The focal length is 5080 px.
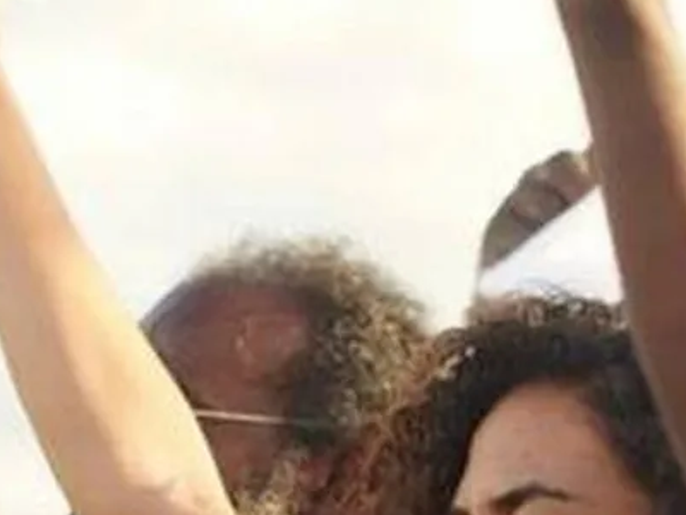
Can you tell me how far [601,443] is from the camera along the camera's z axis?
4.62m

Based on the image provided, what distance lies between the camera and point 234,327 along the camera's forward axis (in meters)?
5.78

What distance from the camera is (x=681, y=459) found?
345 cm

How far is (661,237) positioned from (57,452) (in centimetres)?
156

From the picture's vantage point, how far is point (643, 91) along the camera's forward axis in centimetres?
343

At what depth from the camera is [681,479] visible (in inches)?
181

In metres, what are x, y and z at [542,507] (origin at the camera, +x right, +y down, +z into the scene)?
(0.18, 0.23, 4.61)

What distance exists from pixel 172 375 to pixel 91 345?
2.39 ft

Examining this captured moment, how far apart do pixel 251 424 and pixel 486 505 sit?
3.45ft

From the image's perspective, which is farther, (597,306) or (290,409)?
(290,409)

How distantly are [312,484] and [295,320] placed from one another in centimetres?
27

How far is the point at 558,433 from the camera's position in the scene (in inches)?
183

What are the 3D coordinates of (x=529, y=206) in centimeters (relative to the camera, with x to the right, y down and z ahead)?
(22, -6, 595)

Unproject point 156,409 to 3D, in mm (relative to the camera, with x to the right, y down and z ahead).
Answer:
(-180, 147, 4919)

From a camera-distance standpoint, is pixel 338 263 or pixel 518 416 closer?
pixel 518 416

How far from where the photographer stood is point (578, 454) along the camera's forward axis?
15.2 feet

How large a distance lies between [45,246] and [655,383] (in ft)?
5.43

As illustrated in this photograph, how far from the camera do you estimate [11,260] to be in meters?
4.99

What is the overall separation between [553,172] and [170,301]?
48 cm

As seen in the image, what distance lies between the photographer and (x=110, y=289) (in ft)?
16.4

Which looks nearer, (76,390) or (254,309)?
(76,390)
